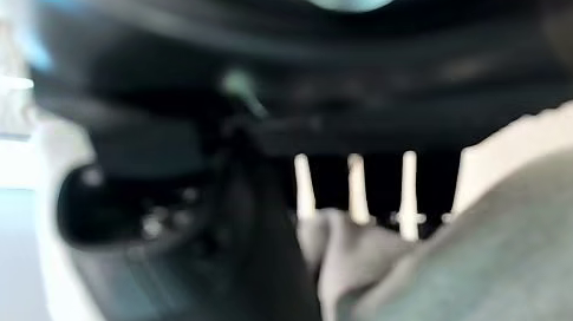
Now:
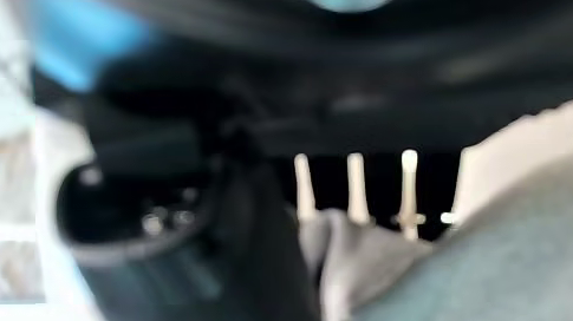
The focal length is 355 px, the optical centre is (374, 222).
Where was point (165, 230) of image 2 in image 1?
on the gripper
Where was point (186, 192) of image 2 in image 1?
on the gripper
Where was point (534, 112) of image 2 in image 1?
on the gripper
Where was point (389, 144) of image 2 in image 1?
on the gripper
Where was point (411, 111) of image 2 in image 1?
on the gripper
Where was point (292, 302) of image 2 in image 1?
on the gripper
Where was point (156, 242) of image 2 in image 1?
on the gripper
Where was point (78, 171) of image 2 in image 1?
on the gripper
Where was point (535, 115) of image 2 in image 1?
on the gripper
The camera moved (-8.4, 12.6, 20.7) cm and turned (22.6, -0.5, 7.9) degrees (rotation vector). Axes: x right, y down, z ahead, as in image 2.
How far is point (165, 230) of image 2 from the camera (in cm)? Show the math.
Same point in image 1: it moves with the camera, so can't triangulate
Depth by eye ≈ 5.3 cm
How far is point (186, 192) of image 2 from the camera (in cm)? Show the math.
Same point in image 1: it moves with the camera, so can't triangulate
Depth by eye ≈ 5.6 cm
